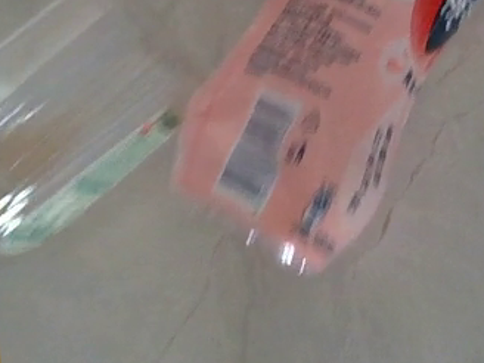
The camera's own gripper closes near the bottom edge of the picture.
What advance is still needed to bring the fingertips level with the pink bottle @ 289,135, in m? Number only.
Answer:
0.085
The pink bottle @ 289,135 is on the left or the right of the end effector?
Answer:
right
